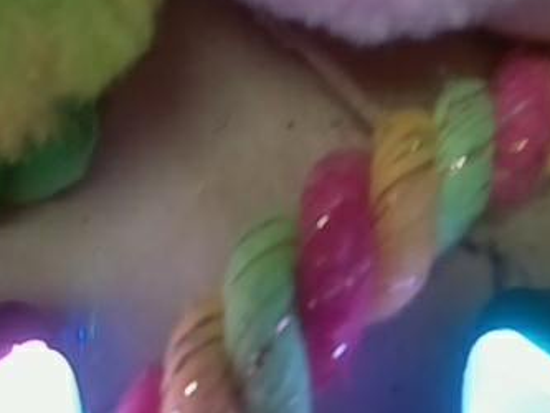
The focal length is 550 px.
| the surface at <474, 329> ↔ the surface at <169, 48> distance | 5.8cm. |
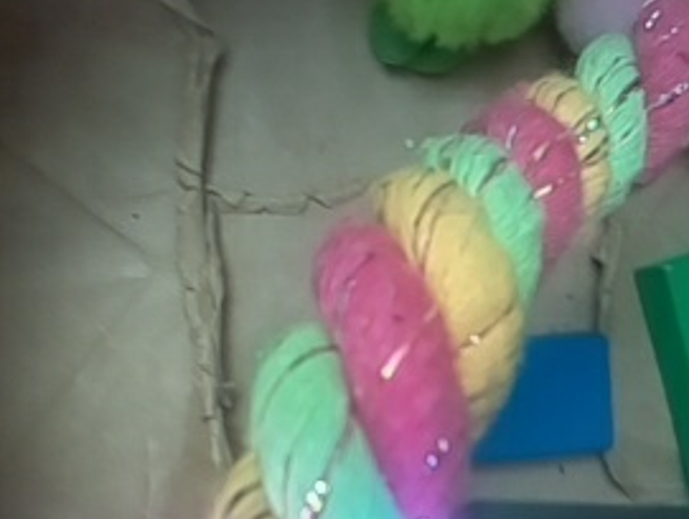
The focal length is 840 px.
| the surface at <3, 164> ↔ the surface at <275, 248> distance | 7.1cm. |
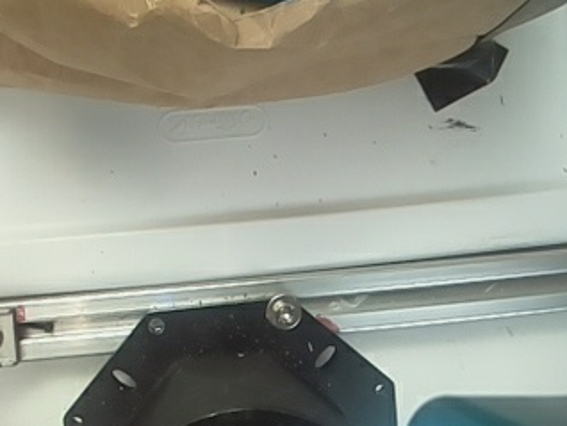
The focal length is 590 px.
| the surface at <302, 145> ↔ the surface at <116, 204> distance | 9.0cm. |
